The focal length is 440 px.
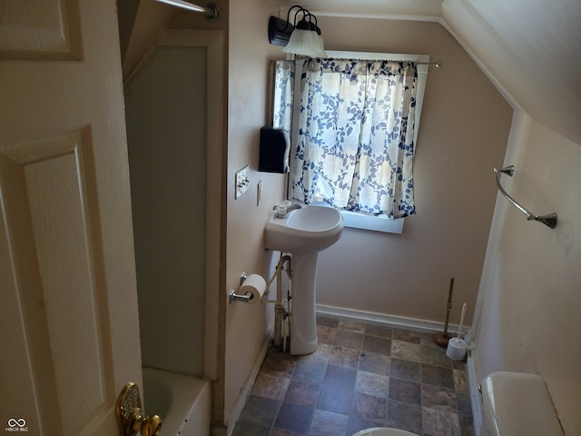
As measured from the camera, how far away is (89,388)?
77 centimetres

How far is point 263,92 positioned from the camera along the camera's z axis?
7.09 feet

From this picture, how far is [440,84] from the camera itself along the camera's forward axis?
257 centimetres

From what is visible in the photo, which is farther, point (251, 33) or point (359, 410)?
point (359, 410)

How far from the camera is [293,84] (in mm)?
2666

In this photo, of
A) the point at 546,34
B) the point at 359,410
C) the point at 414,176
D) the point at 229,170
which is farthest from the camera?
the point at 414,176

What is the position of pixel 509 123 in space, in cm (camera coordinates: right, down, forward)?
(126, -54, 254)

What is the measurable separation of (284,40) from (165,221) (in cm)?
111

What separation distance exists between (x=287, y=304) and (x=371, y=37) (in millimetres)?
1681

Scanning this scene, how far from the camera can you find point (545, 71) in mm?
1150

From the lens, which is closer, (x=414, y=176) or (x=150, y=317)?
(x=150, y=317)

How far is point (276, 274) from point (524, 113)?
61.4 inches

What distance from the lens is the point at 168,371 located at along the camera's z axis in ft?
6.75

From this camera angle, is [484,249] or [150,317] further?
[484,249]

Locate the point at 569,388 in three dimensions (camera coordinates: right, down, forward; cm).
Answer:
(76, 46, 120)

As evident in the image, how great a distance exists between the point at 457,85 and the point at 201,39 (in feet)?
5.27

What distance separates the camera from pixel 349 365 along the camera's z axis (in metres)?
2.70

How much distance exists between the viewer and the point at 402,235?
2904mm

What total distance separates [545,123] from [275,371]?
189cm

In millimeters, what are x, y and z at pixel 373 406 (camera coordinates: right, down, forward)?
(447, 1013, 2375)

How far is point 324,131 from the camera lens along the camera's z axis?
2.76 meters

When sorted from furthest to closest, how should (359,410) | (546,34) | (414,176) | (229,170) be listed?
(414,176)
(359,410)
(229,170)
(546,34)

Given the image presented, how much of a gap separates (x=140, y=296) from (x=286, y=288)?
3.84 feet
